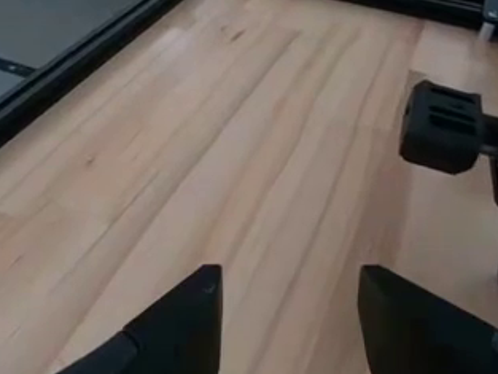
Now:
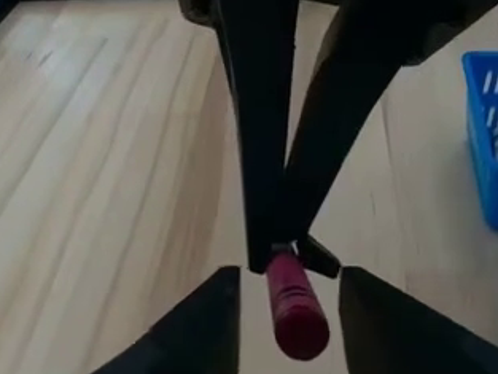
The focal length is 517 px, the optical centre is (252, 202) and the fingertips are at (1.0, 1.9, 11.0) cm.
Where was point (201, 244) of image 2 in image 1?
[390, 250]
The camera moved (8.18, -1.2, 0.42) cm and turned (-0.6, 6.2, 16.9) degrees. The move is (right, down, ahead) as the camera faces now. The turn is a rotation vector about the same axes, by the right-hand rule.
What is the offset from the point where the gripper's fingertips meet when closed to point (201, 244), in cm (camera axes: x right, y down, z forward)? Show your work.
Match in image 1: (390, 250)
Lens distortion: small
With the camera's turn undone = (390, 250) rotated by (0.6, -6.2, -16.9) degrees = (339, 210)
Disparity in x = 339 − 201 = 138 px
Pixels from centre = 339 − 252 = 87 px
Depth = (focal length × move right − pixels from centre × move ahead) / disparity = (517 × 8.18 − 87 × 0.42) / 138 = (4229.06 − 36.54) / 138 = 4192.52 / 138 = 30.4 cm
Right of the camera = (x − centre x) × depth / focal length = (201 − 252) × 30.4 / 517 = -3.0 cm
Down from the camera = (y − centre y) × depth / focal length = (244 − 202) × 30.4 / 517 = 2.5 cm
From the fingertips = (right, down, depth) − fingertips = (-3.0, 2.5, 30.4) − (1.0, 1.9, 11.0) = (-4.0, 0.6, 19.4) cm
Between the fingers? no
